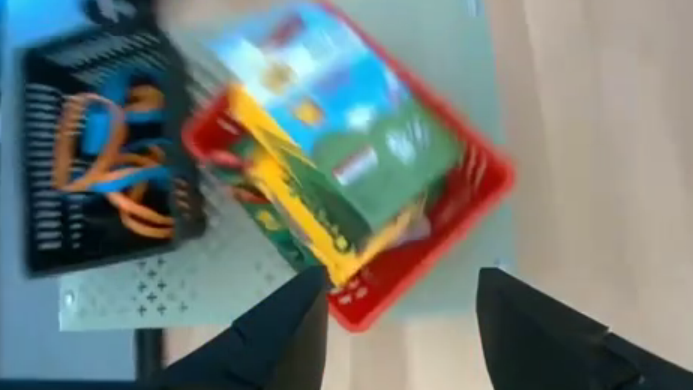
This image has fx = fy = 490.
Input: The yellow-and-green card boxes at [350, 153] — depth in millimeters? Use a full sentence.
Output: From where the picture was taken, the yellow-and-green card boxes at [350, 153] is about 228 millimetres away.
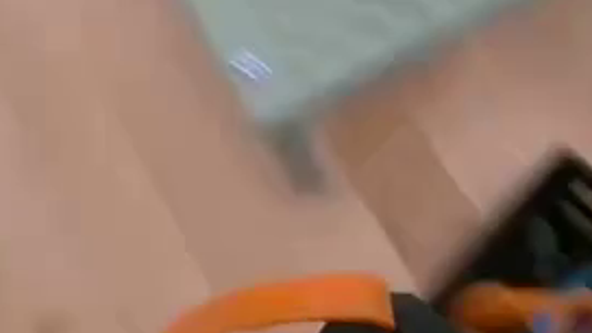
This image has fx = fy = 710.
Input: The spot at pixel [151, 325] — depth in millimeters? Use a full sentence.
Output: From where the picture was taken, the spot at pixel [151, 325] is about 369 millimetres away.
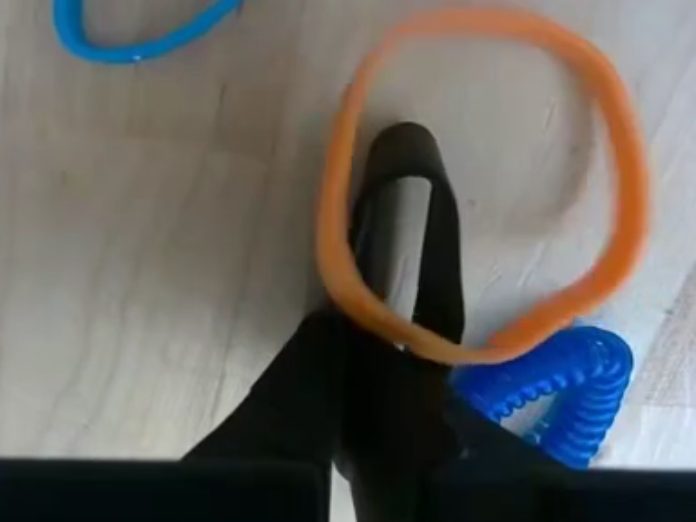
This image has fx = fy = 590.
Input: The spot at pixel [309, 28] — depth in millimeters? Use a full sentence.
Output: From where the picture was taken, the spot at pixel [309, 28] is about 73 millimetres away.
